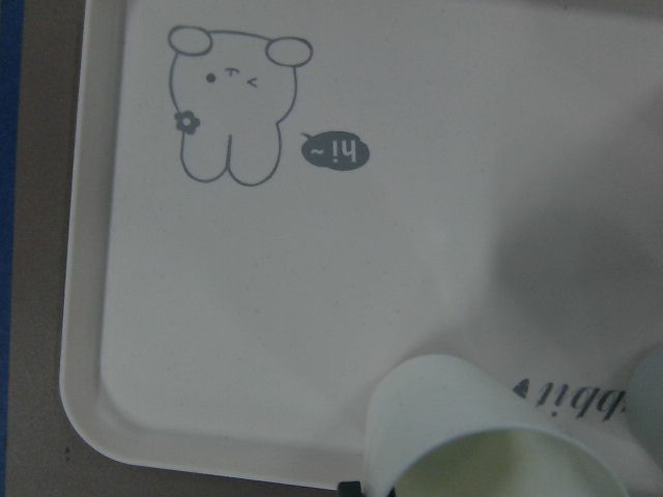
Q: Tell me how far into the scene the surface at (89,218) sits, measured from the camera. (in mm)
A: about 202 mm
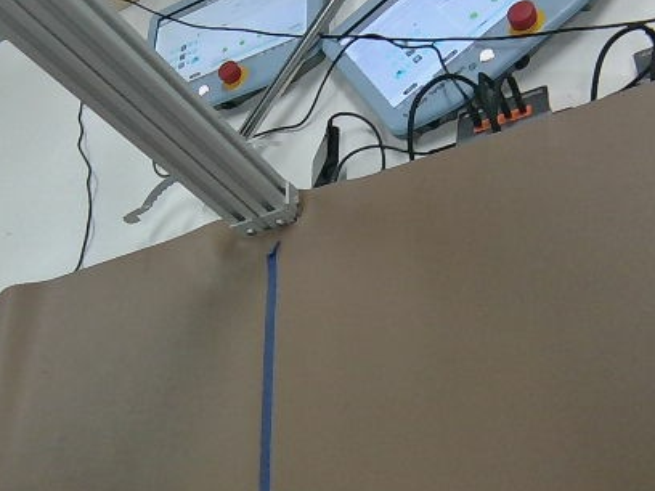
Q: Tell me how far into the scene the surface at (276,445) sits, measured from the camera. (in mm)
A: about 582 mm
